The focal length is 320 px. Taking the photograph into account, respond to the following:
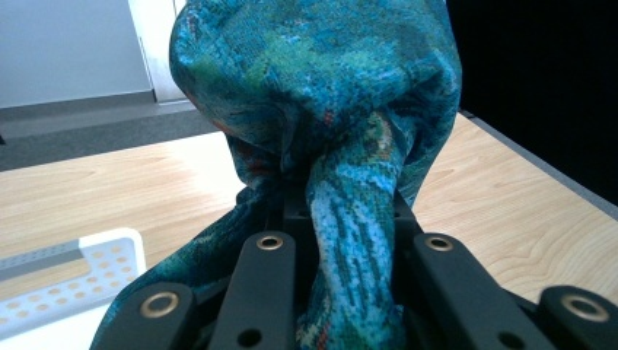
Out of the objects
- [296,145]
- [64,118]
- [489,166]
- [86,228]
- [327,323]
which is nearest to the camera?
[327,323]

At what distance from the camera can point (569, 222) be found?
0.442 m

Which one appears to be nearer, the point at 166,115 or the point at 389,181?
the point at 389,181

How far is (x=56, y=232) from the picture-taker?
353mm

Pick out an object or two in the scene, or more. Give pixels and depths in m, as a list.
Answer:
- cloth (321, 95): 0.075 m

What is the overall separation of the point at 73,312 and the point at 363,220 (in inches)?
13.22

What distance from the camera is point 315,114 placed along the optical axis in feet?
0.250

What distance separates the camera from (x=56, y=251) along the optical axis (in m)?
0.255

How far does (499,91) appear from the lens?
1178 millimetres

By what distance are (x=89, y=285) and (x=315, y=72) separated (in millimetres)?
314

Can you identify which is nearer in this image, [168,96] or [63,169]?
[63,169]

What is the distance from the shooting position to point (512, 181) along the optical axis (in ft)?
1.636

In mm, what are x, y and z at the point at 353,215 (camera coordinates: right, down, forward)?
(10, 9, 74)

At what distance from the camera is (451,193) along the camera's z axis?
0.464m

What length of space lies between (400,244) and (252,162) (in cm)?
5.6

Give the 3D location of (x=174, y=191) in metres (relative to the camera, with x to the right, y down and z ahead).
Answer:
(-0.176, 0.022, 0.414)

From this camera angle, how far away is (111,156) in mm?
453

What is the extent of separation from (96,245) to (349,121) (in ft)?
0.903
